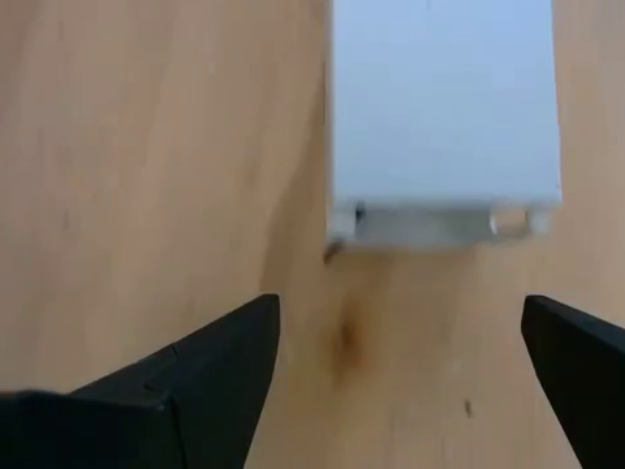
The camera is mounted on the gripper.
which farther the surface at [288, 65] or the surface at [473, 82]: the surface at [288, 65]
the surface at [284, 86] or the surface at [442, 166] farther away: the surface at [284, 86]
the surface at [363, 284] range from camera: 13.5 cm
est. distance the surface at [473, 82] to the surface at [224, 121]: 7.9 cm
